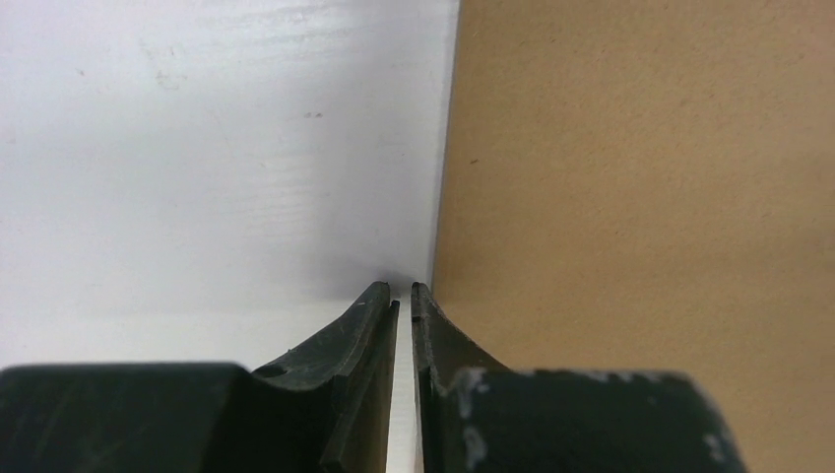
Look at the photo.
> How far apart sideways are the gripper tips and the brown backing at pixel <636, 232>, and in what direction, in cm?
7.9 cm to the right
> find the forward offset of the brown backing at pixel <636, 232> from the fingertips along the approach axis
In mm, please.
approx. 11 mm
